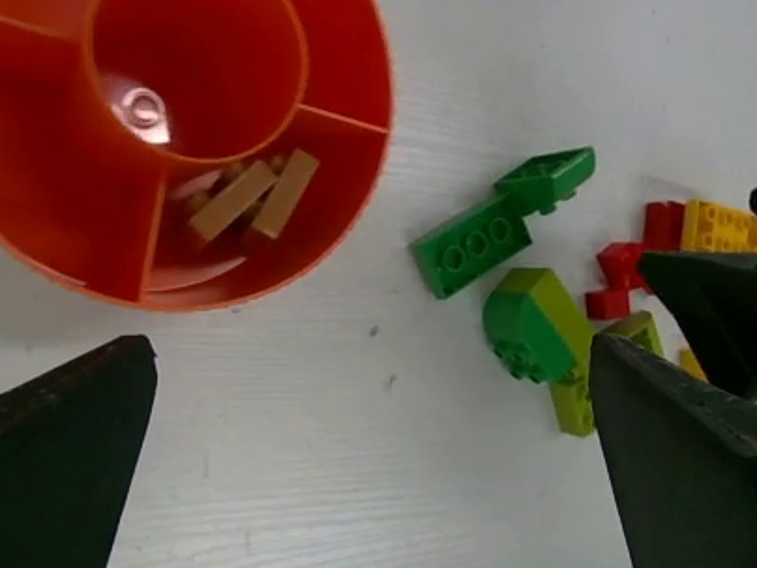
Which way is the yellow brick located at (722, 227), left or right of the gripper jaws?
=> right
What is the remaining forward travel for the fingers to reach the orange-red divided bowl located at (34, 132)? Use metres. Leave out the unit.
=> 0.131
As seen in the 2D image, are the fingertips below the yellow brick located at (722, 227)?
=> yes
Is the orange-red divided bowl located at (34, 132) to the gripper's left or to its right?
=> left
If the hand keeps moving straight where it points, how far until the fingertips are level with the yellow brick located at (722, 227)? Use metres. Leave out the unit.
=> 0.209
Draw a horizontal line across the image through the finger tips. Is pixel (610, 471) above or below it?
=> below
